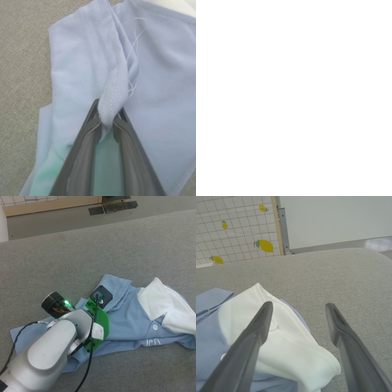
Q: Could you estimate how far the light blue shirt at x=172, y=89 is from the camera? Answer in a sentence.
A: From where the picture was taken, the light blue shirt at x=172, y=89 is about 10.1 cm away.
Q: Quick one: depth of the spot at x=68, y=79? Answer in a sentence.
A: The distance between the lens and the spot at x=68, y=79 is 12.0 cm.
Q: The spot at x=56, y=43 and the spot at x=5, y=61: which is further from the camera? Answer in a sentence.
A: Of the pair the spot at x=56, y=43 and the spot at x=5, y=61, the one farther out is the spot at x=5, y=61.
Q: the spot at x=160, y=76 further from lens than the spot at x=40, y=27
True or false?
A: false
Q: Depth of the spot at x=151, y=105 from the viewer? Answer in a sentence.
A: The spot at x=151, y=105 sits 10.2 cm from the camera.
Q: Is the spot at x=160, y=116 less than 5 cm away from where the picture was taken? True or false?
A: false
